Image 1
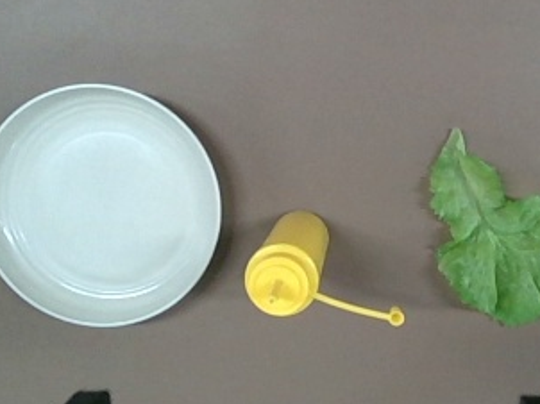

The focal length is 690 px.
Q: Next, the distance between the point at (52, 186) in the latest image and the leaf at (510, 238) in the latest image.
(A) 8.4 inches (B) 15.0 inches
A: B
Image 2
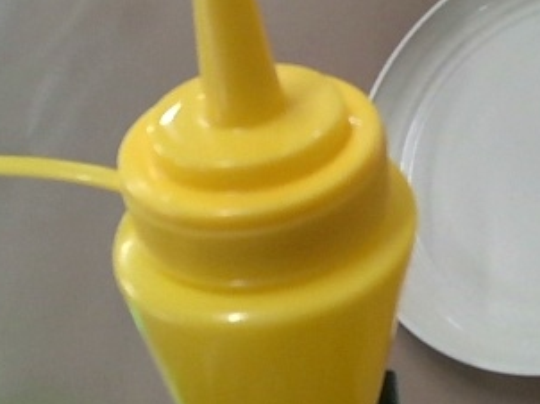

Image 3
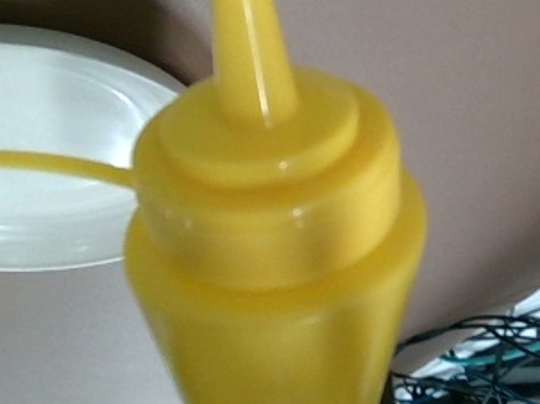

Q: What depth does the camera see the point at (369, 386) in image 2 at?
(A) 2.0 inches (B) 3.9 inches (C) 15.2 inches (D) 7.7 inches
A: B
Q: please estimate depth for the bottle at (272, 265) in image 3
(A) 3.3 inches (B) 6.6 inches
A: A
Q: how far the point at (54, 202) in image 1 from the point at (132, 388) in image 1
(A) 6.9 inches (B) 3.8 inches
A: A
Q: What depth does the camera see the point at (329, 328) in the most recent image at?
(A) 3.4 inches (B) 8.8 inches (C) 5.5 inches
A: A
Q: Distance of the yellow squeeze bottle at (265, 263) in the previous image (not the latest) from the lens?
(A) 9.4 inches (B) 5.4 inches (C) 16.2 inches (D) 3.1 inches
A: D
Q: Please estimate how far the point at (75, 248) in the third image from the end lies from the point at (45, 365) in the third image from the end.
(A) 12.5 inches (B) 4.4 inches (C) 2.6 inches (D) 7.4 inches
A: B
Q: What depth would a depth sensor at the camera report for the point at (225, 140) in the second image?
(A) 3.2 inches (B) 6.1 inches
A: A
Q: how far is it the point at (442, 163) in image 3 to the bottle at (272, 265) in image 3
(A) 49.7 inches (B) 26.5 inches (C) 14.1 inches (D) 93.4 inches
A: C
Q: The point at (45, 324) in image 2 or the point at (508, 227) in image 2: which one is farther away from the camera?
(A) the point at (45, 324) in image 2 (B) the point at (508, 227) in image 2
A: A
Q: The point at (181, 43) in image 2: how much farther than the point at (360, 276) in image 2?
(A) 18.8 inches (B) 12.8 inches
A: A
